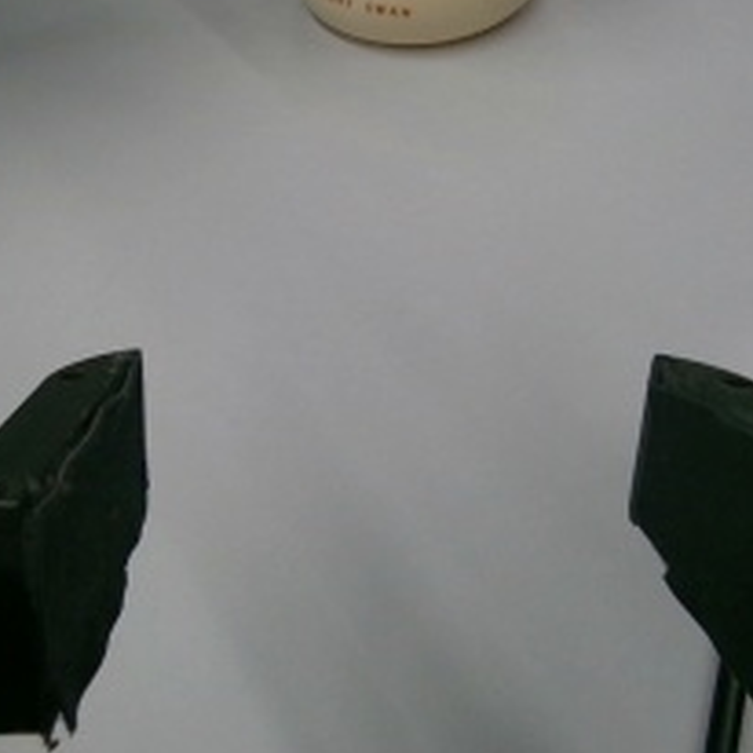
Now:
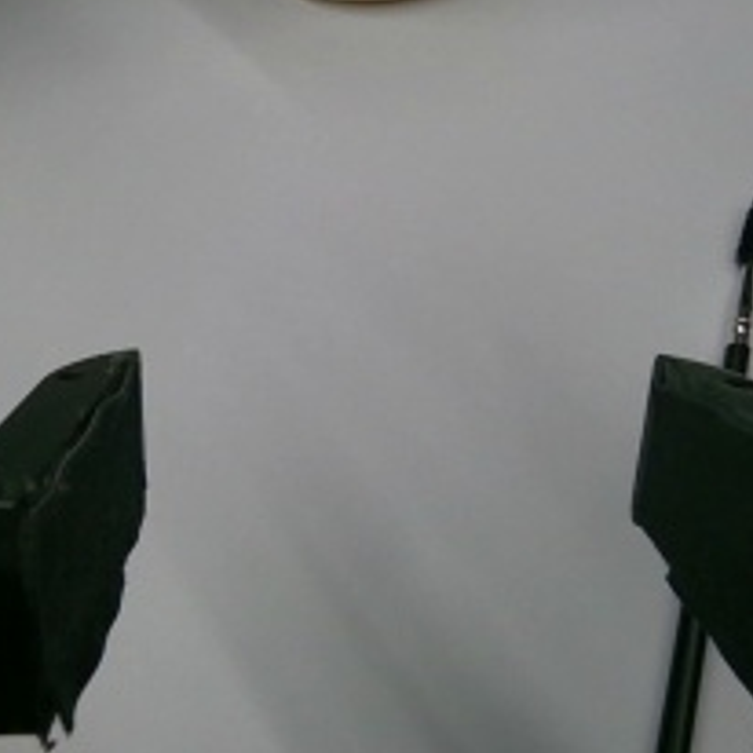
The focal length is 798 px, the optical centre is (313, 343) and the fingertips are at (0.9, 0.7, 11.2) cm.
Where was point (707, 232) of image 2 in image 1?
[743, 285]
